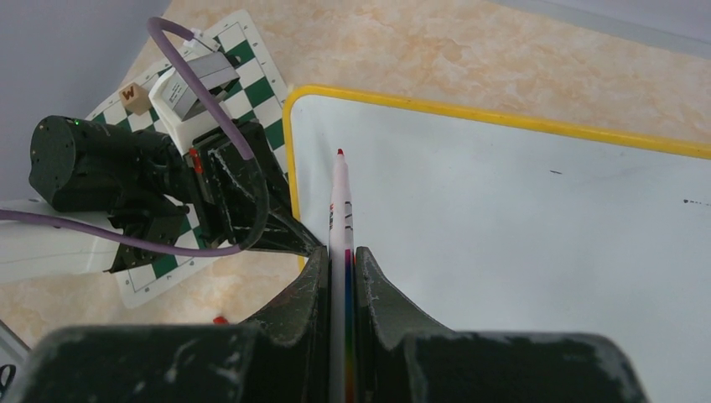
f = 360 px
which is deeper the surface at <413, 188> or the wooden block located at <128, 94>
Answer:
The wooden block located at <128, 94> is deeper.
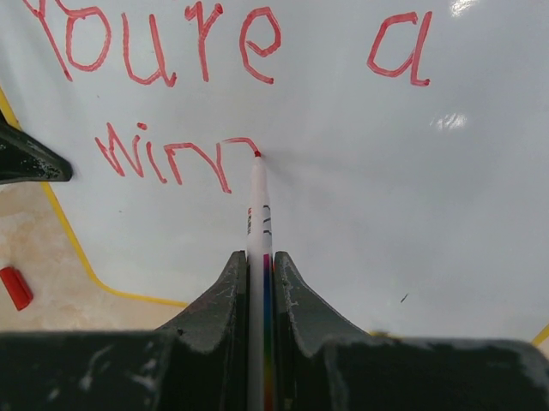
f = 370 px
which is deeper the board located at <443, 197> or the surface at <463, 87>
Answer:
The board located at <443, 197> is deeper.
